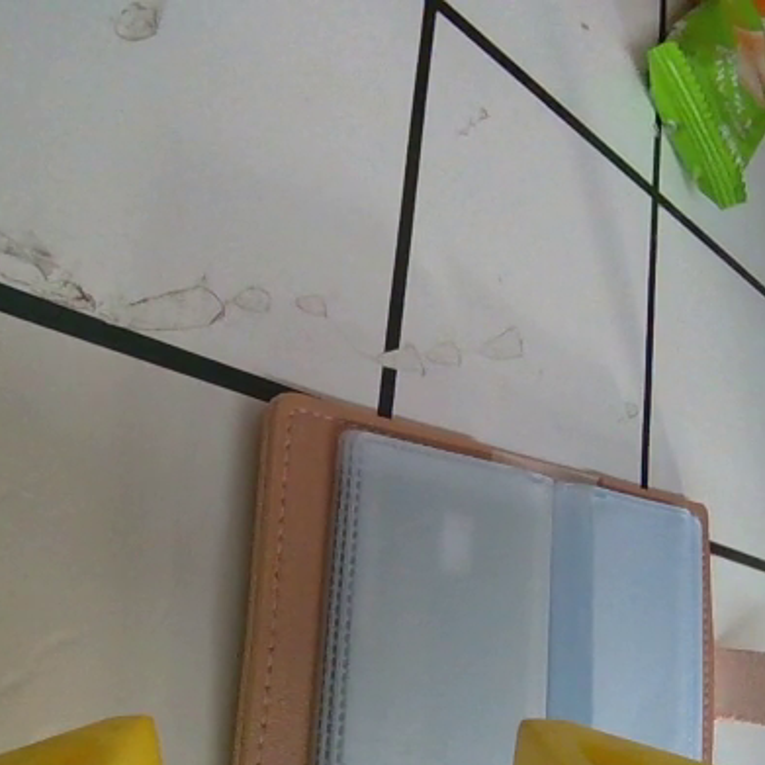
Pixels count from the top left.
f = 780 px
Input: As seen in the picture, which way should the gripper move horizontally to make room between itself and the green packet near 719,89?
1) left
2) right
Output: 1)
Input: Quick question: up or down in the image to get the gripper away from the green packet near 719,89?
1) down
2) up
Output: 1)
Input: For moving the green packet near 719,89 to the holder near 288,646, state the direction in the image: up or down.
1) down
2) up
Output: 1)
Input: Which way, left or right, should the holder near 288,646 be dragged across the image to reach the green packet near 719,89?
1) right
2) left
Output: 1)
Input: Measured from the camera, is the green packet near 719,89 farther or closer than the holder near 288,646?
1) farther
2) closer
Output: 1)
